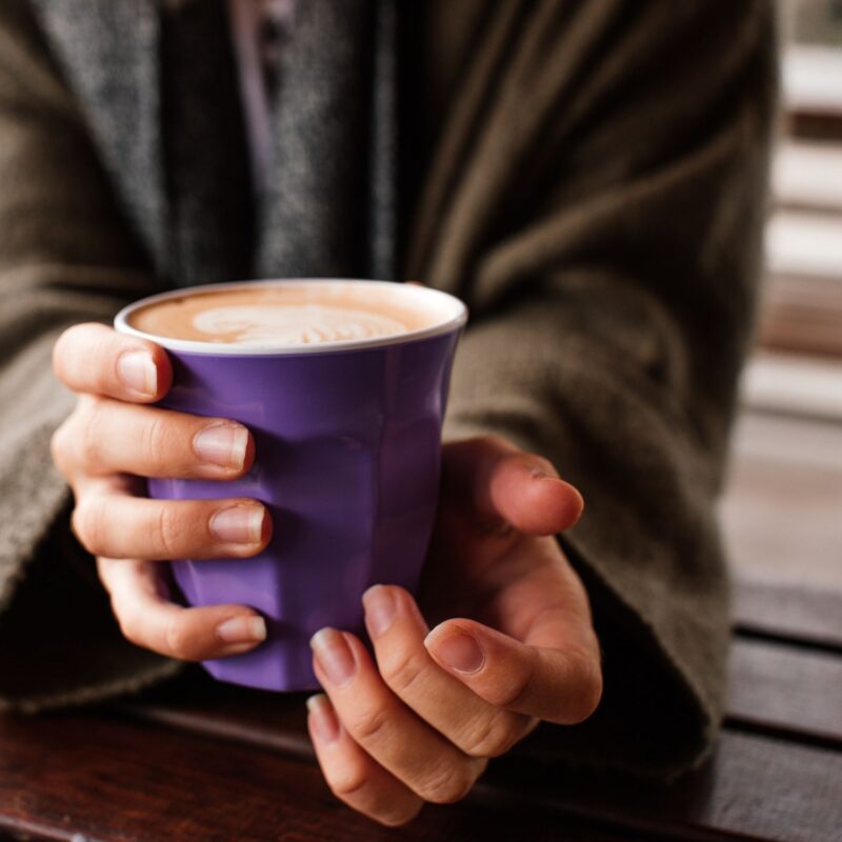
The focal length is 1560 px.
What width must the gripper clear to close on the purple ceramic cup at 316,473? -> roughly 71 millimetres
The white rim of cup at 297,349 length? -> roughly 83 millimetres
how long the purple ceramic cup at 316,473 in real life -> roughly 102 millimetres
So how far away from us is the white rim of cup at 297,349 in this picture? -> roughly 356 millimetres
